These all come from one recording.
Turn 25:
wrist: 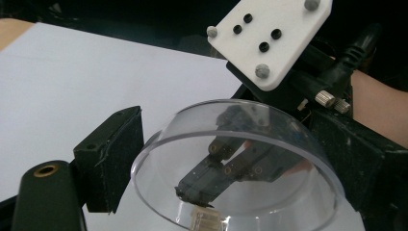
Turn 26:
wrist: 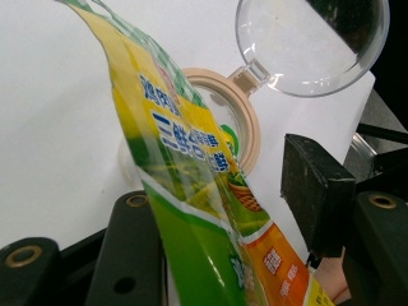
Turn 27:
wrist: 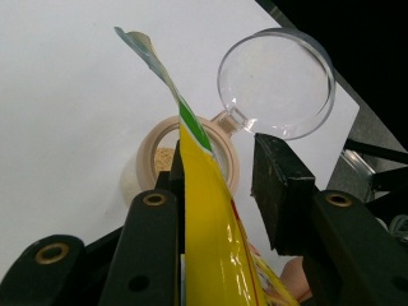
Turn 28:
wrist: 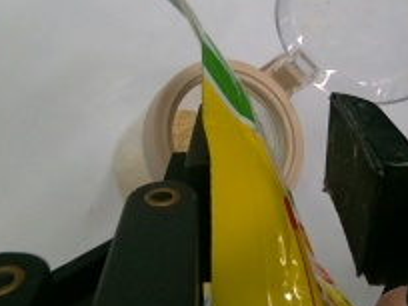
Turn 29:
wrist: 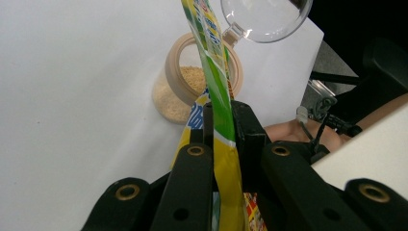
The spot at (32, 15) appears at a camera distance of 9.4 inches.
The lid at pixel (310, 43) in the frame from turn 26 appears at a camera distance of 6.2 inches.
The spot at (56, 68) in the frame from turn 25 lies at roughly 11.7 inches from the camera.
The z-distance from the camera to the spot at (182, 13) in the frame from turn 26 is 11.7 inches.
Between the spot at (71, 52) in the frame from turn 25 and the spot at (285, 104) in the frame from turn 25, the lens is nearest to the spot at (285, 104) in the frame from turn 25.
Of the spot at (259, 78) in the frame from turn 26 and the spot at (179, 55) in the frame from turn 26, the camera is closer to the spot at (259, 78) in the frame from turn 26.
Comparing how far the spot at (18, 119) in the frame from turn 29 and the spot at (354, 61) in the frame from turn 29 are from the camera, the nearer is the spot at (18, 119) in the frame from turn 29.
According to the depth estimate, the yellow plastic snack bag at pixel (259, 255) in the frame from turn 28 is 3.0 inches from the camera.
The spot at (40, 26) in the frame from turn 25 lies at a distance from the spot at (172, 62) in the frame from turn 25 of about 9.0 inches.
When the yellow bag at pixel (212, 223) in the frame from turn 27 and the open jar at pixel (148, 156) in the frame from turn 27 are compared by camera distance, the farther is the open jar.
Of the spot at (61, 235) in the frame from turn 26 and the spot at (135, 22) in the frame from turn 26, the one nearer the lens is the spot at (61, 235) in the frame from turn 26.
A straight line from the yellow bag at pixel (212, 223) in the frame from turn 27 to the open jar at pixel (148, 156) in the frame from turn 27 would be 4.9 inches long.
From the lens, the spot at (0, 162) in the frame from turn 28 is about 10.0 inches away.
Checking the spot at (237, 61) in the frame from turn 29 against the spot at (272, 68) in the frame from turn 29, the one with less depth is the spot at (237, 61) in the frame from turn 29.
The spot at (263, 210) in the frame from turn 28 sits 3.2 inches from the camera.
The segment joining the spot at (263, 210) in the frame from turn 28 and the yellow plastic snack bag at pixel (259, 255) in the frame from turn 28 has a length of 0.4 inches.
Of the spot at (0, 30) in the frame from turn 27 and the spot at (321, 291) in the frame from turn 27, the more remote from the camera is the spot at (0, 30) in the frame from turn 27.
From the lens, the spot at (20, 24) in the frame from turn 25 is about 13.4 inches away.
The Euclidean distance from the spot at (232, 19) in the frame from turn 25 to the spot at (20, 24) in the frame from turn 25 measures 16.0 inches.
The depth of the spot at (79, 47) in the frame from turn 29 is 9.9 inches.
